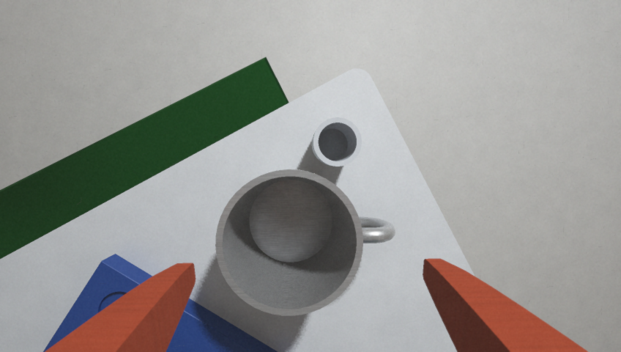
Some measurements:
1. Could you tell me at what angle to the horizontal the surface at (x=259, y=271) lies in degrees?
85
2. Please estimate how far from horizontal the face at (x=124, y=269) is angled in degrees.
89
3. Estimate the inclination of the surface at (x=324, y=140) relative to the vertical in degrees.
90
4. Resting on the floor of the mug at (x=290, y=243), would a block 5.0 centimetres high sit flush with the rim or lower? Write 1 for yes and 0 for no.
1
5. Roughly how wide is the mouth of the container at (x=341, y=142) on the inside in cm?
2.7
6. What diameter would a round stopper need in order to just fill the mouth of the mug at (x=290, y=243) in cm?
8.1
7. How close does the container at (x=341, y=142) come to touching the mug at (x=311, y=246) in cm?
1.1
